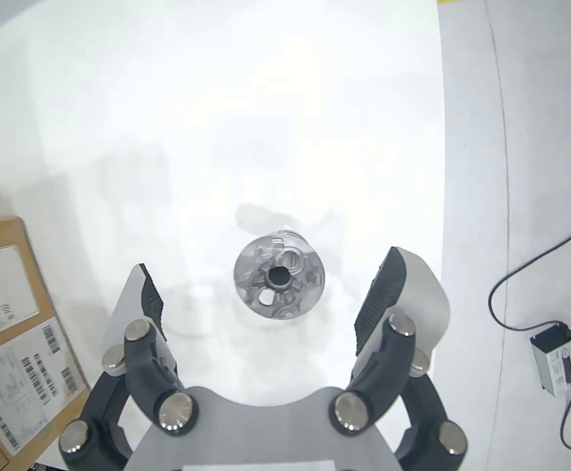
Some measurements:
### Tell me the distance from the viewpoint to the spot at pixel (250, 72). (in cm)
17.3 cm

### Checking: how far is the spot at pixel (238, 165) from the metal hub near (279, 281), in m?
0.099 m

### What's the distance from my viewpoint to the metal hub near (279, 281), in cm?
15.5 cm

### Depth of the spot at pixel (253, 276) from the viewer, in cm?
14.8 cm

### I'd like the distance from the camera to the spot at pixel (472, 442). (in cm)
87.2 cm

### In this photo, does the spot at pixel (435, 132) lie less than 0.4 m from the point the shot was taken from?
yes

